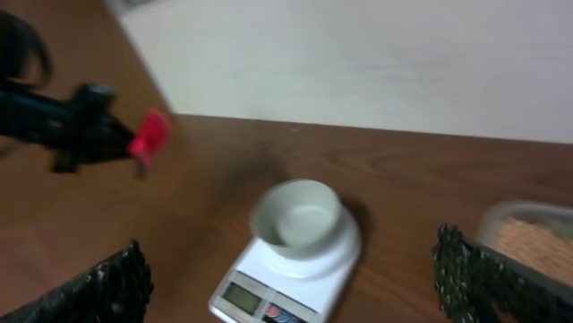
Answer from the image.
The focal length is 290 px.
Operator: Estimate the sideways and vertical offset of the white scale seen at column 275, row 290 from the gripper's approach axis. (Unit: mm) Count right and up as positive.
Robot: [-12, -243]
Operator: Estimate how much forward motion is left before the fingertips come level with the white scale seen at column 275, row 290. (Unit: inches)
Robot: 8.0
